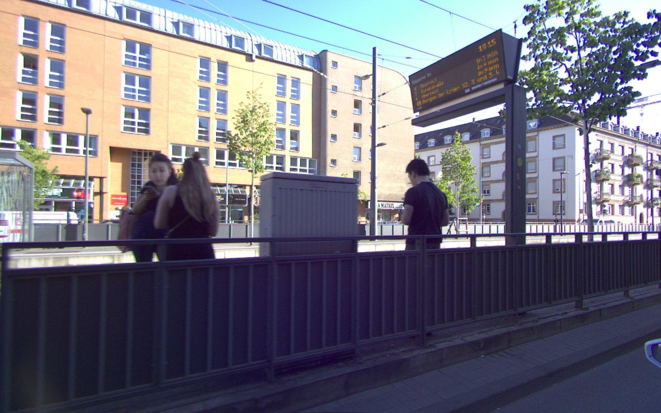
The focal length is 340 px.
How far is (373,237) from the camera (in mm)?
2776

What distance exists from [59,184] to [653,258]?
33949mm

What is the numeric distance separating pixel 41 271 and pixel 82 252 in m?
1.11

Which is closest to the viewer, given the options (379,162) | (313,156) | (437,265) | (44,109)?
(437,265)

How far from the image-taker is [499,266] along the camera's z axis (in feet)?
12.0

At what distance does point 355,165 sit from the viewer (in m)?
40.0

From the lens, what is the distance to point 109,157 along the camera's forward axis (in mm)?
29543

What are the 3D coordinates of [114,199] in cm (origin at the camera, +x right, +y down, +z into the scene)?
(-1915, -83, 2968)

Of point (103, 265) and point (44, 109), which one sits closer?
point (103, 265)

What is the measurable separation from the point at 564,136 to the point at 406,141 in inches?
996

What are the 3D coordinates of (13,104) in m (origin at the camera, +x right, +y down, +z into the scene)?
(-23.98, -7.54, 25.48)

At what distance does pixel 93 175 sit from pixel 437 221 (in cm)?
3243

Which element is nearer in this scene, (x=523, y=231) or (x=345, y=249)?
(x=345, y=249)

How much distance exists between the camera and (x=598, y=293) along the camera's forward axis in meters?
5.10

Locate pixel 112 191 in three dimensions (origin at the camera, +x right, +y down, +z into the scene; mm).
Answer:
(-19301, -1482, 29588)

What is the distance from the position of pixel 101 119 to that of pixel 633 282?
34109 mm

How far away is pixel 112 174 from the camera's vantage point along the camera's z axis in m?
29.6

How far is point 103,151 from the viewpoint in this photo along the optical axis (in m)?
28.2

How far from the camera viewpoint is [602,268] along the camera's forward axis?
496 cm

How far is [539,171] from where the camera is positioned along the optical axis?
52.5 metres

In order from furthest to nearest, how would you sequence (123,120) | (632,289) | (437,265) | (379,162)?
(379,162), (123,120), (632,289), (437,265)

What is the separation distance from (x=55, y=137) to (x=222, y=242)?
3587 cm

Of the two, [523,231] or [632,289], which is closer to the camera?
[523,231]
